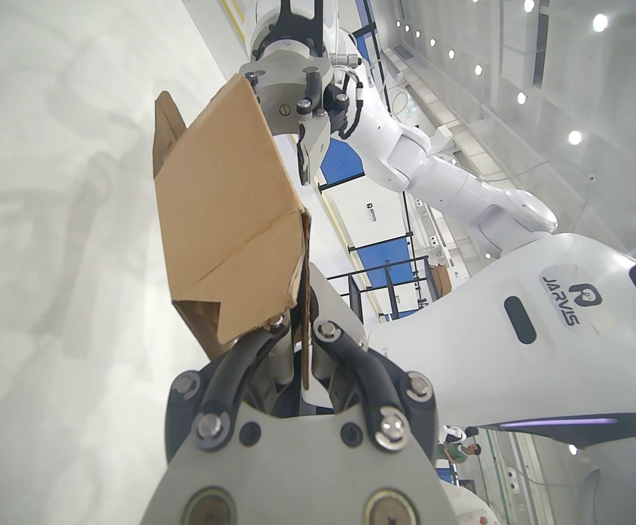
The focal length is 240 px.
Q1. For the spot at pixel [158, 444] and the spot at pixel [346, 251], whose distance to the camera is larger?
A1. The spot at pixel [346, 251], I'd say.

Q2. What's the range from the camera to the spot at pixel [484, 327]?
A2. Looks like 0.349 metres.

Q3. What is the depth value of the spot at pixel [509, 336]?
A3. Estimated at 0.317 metres.

